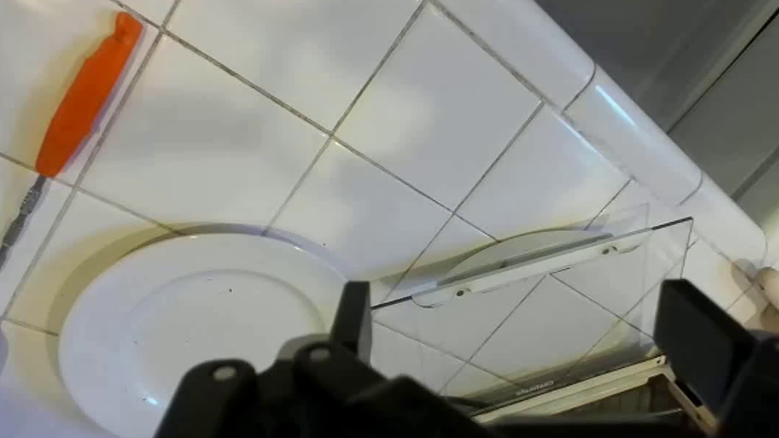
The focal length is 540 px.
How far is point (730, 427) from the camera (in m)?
0.09
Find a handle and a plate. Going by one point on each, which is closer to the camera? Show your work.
Handle: at (85, 98), depth ≈ 29.2 cm
Plate: at (208, 296), depth ≈ 37.0 cm
Comparison: 29.2 < 37.0
Answer: handle
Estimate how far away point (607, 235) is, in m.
0.46
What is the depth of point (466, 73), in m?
0.35
